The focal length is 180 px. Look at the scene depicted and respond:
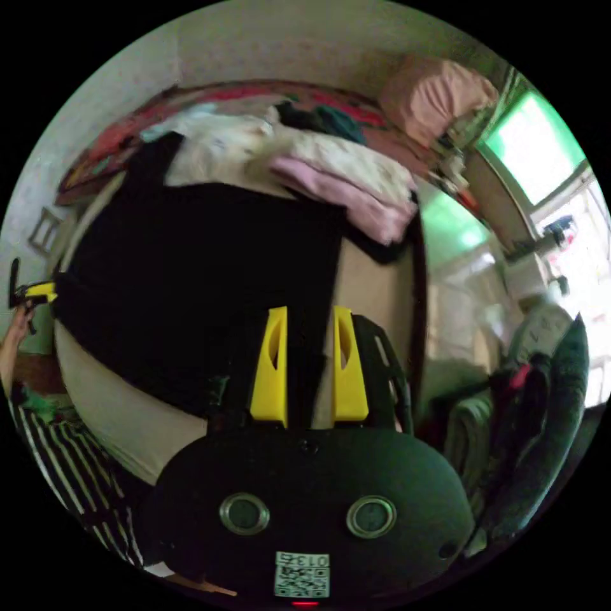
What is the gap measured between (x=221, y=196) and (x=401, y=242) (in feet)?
1.39

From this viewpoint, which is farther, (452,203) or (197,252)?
(452,203)

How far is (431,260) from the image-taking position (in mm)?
330

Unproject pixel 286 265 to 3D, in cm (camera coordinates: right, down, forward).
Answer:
(-4.0, -8.6, 32.9)

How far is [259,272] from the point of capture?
318mm

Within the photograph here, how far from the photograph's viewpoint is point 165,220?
30.7cm

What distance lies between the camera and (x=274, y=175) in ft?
1.11

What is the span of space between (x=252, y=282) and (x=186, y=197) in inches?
11.07

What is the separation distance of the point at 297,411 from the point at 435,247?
1.497 ft

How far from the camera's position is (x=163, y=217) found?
307 mm

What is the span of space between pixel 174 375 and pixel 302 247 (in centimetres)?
34.4

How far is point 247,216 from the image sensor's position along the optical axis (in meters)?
0.34

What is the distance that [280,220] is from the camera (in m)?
0.34

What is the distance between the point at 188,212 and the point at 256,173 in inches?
7.99

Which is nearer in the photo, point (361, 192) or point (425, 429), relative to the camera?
point (425, 429)

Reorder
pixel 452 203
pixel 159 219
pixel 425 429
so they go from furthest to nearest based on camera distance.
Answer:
1. pixel 452 203
2. pixel 159 219
3. pixel 425 429

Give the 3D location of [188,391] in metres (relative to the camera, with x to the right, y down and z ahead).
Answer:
(-0.211, 0.142, 0.258)

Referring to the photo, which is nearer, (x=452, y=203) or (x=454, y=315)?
(x=454, y=315)

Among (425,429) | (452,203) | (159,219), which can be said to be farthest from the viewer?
(452,203)

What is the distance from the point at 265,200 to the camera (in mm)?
347

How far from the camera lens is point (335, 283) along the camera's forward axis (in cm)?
33.8

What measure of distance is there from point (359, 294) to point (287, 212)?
0.23m

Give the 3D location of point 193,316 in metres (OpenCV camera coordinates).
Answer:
(-0.205, 0.008, 0.284)
